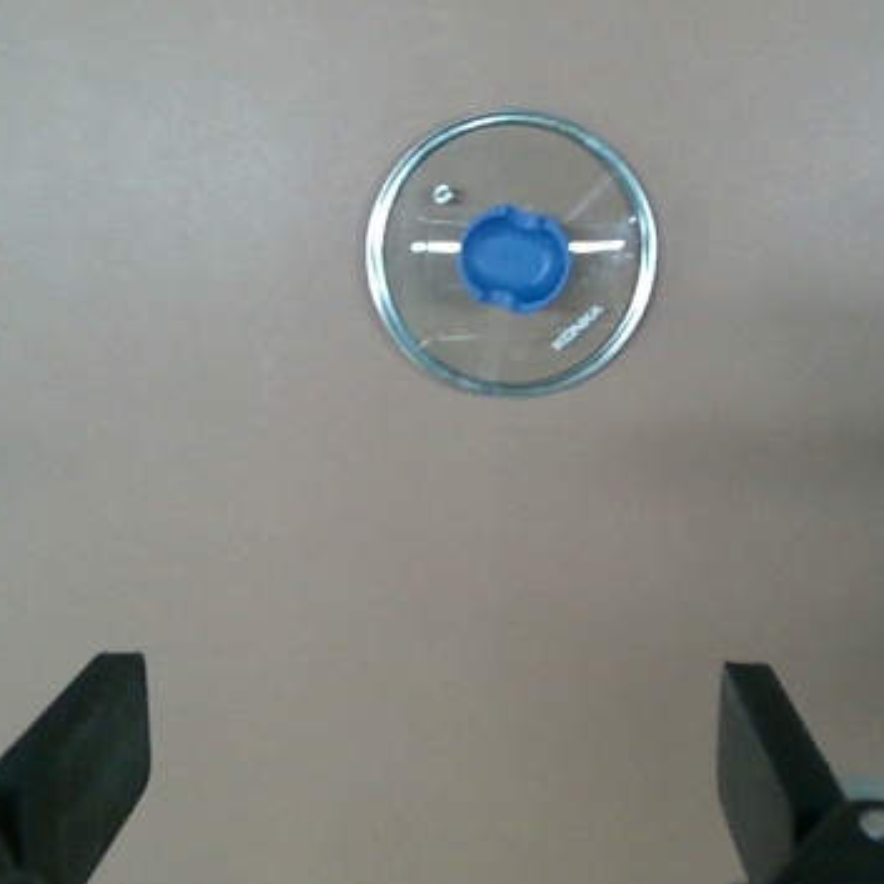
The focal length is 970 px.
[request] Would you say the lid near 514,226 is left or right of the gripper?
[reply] right
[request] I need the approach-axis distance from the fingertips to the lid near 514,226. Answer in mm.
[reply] 387
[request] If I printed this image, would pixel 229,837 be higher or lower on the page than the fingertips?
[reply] lower
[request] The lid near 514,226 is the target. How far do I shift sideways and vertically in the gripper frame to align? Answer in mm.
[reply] right 20, up 98
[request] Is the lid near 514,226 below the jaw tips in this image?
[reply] no
